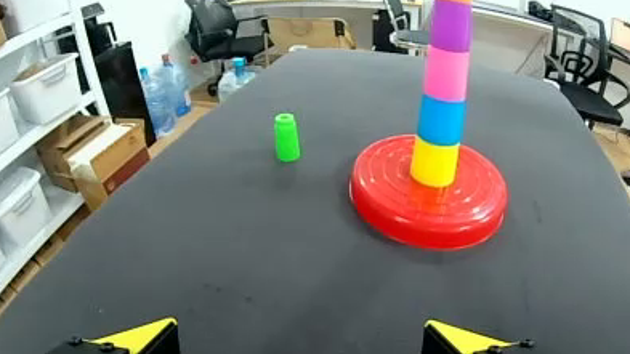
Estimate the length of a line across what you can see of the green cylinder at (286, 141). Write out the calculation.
Actual size ~ 6.1 cm
Edge pixels: (286, 112), (286, 160)
Size in the image = 160 - 112 = 48 px
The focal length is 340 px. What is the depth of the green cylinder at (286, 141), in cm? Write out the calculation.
Distance = focal length * actual size / size in the image = 340 * 6.1 / 48 = 43.2 cm
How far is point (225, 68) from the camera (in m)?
2.530
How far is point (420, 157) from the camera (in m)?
0.320
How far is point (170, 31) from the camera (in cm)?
220.6
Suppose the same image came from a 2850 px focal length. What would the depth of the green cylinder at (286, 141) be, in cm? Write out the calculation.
Distance = focal length * actual size / size in the image = 2850 * 6.1 / 48 = 362.2 cm
